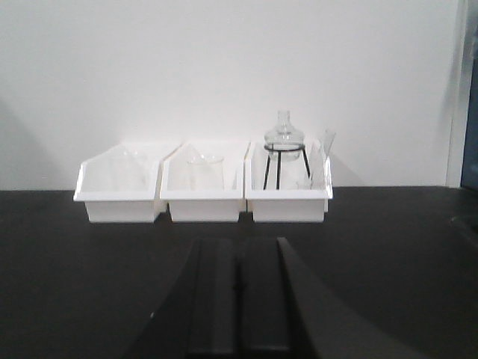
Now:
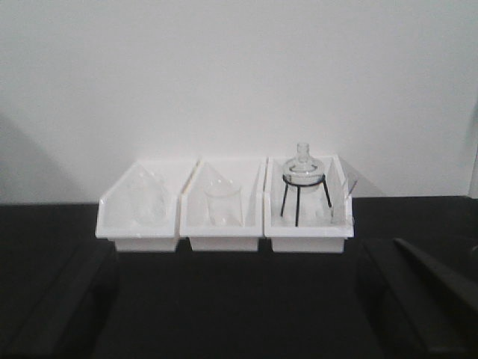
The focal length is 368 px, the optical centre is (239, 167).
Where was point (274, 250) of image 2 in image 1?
[255, 220]
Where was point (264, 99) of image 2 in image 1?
[249, 83]
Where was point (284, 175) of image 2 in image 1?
[266, 145]
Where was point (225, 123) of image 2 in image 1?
[211, 106]
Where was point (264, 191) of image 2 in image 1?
[246, 159]
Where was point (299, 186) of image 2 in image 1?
[279, 151]
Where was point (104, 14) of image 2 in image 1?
out of view
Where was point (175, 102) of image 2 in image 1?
[163, 83]
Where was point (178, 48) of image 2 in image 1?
[169, 31]
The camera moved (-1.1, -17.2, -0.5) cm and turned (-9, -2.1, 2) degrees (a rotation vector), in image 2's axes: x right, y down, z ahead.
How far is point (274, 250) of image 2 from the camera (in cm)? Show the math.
Match in image 1: (255, 220)
Lens distortion: small
With the camera's turn undone = (255, 220) rotated by (9, 2.1, -2) degrees = (269, 161)
Parallax in y = 161 - 250 = -89 px
Pixels from centre = 161 - 167 = -6 px
Depth = (focal length · move down - pixels from centre · move ahead) / parallax = (368 · (-17.2) - (-6) · (-0.5)) / (-89) = (-6329.6 - 3) / (-89) = -6332.6 / (-89) = 71.2 cm
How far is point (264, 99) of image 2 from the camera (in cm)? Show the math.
Match in image 1: (249, 83)
Lens distortion: small
With the camera's turn undone = (249, 83) rotated by (9, 2.1, -2) degrees = (259, 19)
Parallax in y = 19 - 99 = -80 px
Pixels from centre = 19 - 167 = -148 px
Depth = (focal length · move down - pixels from centre · move ahead) / parallax = (368 · (-17.2) - (-148) · (-0.5)) / (-80) = (-6329.6 - 74) / (-80) = -6403.6 / (-80) = 80.0 cm
